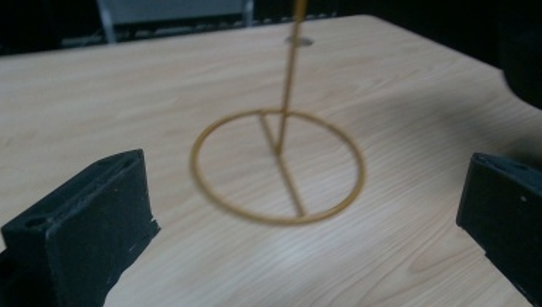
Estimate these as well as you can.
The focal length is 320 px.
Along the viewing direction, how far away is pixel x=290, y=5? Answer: The camera is 247.7 centimeters from pixel x=290, y=5.
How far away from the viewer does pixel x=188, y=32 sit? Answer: Close to 214.6 centimeters.
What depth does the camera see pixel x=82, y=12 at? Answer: 164.0 centimeters.
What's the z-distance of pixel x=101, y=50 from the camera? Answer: It's about 46.1 centimeters away.
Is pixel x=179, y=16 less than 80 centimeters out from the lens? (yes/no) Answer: no
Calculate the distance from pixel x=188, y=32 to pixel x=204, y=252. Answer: Roughly 218.6 centimeters.
